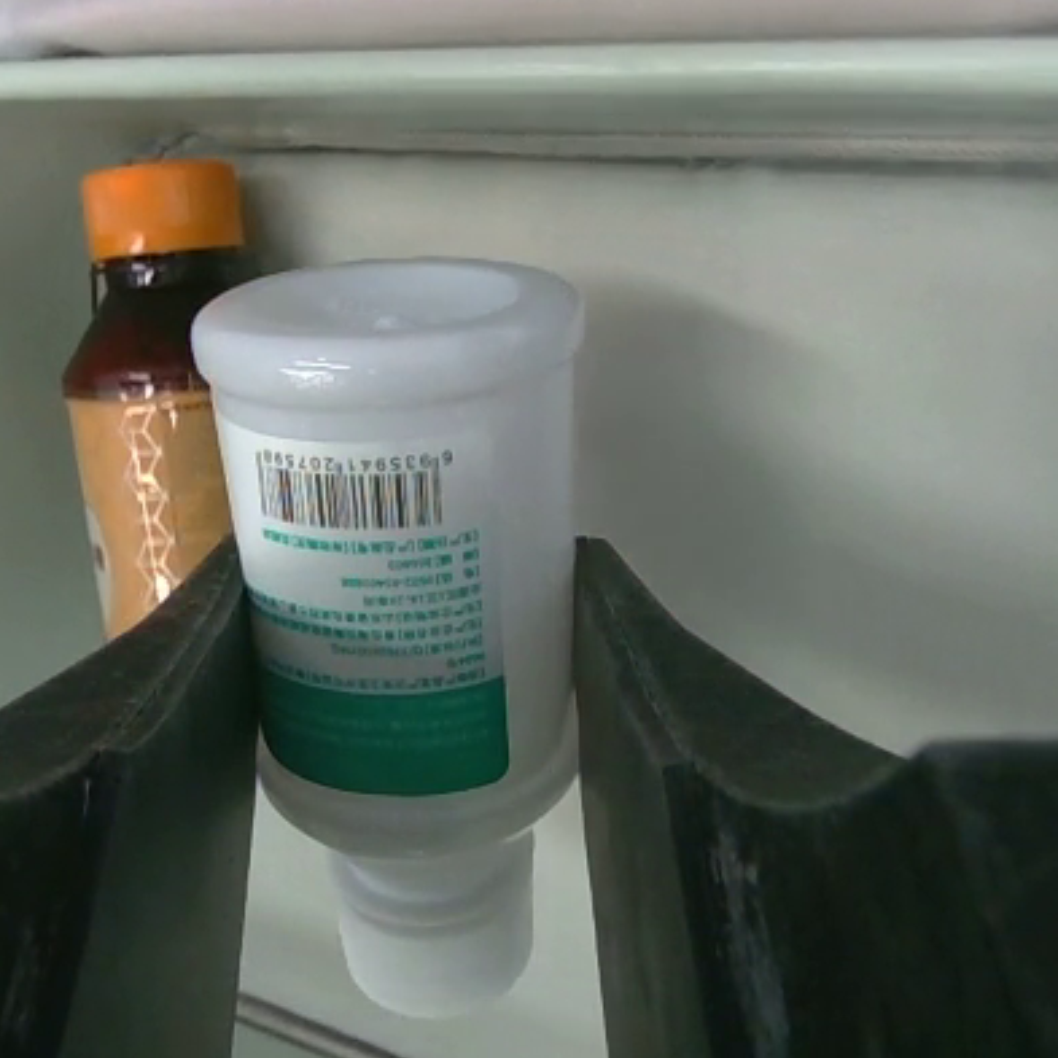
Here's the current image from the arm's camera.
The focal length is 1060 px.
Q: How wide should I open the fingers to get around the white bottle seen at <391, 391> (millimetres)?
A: 37 mm
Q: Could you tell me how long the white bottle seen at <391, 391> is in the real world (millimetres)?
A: 100 mm
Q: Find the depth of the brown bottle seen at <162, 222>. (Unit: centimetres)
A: 18.8 cm
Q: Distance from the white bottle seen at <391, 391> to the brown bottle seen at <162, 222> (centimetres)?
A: 10.0 cm
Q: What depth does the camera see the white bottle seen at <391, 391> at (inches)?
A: 4.2 in
